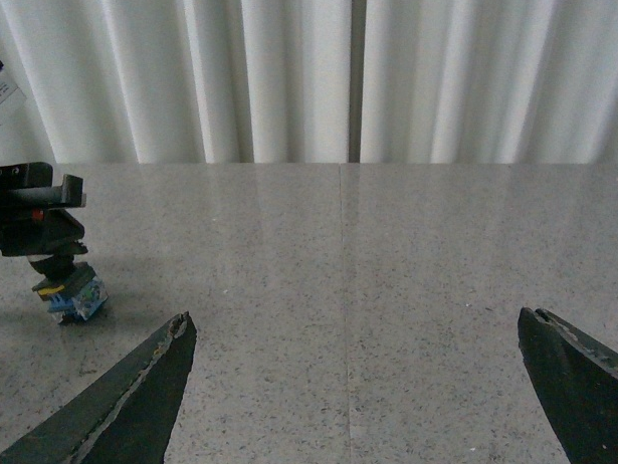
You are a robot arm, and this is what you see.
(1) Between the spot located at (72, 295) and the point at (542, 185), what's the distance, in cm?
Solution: 59.9
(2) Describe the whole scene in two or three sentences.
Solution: A speckled grey surface stretches back to a pale, pleated curtain. Two dark gripper fingers reach in from the lower left and lower right, with a clear area between them. At the left edge there is a black mechanical-looking object with a small blue and yellowish piece at its lower end.
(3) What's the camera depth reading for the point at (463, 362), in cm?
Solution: 29.5
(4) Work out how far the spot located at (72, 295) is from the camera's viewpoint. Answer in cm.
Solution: 31.3
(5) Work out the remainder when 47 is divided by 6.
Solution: The remainder is 5.
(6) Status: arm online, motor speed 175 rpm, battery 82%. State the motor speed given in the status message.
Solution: The motor speed is 175 rpm.
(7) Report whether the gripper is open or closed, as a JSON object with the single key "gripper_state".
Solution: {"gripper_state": "open"}
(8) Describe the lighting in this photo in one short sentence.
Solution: The scene is lit by soft, even light with no harsh shadows.
